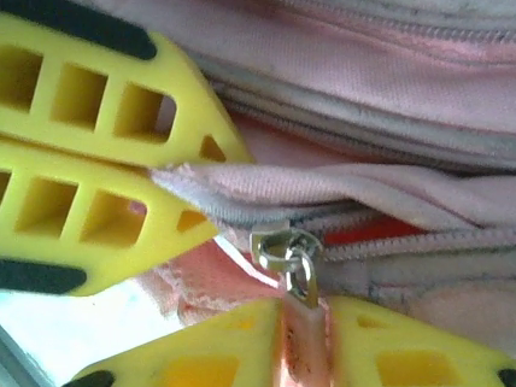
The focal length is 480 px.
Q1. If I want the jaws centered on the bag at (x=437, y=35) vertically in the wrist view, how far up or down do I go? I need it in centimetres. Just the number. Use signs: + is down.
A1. -5.0

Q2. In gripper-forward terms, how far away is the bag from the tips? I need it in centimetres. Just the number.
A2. 2.7

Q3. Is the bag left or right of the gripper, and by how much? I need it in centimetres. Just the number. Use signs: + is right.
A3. 2.6

